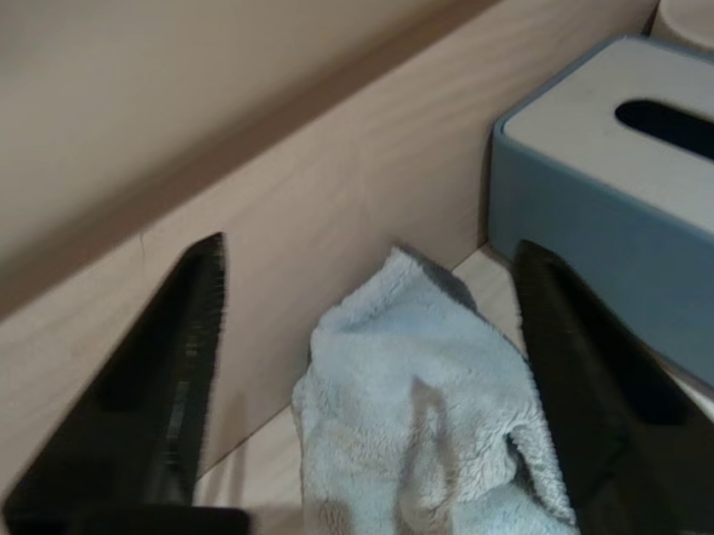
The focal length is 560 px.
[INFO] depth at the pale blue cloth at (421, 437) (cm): 21.9
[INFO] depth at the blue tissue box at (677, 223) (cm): 22.3
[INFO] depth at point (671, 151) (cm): 24.6
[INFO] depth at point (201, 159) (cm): 18.7
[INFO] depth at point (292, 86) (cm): 19.9
